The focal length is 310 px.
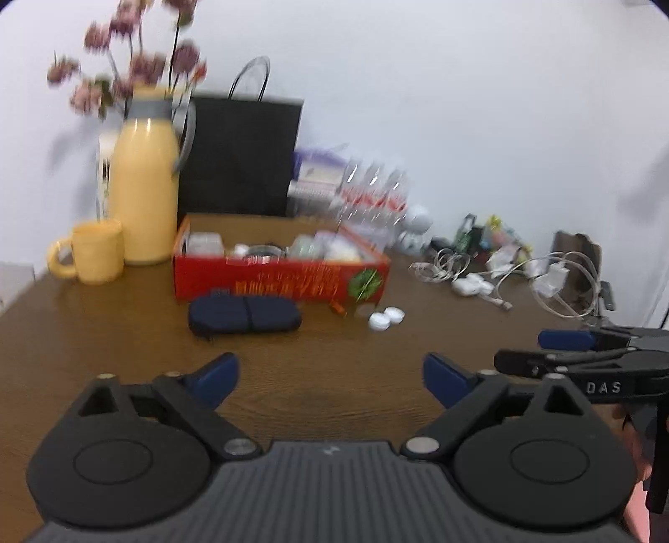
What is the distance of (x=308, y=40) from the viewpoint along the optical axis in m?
0.599

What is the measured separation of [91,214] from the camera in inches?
25.33

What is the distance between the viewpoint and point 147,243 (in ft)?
1.545

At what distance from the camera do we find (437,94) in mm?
722

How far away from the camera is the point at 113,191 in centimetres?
42.3

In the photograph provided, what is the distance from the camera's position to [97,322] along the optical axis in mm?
311

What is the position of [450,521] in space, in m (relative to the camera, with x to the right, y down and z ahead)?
(0.019, 0.040, 0.037)

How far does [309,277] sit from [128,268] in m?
0.316

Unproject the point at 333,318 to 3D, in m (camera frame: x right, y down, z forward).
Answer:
(0.002, 0.058, 0.444)

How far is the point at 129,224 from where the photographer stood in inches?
17.44

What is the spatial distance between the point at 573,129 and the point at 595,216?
17.66 inches

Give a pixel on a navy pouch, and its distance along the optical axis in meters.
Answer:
[245,314], 0.365 meters

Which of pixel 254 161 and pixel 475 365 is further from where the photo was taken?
pixel 254 161

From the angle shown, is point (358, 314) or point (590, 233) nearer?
point (358, 314)

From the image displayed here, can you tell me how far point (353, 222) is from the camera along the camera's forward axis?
782 millimetres

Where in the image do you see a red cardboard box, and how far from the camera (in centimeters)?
[280,280], 43.5 centimeters

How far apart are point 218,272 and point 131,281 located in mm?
169

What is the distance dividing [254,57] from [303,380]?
706 mm

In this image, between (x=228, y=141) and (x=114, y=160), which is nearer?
(x=114, y=160)
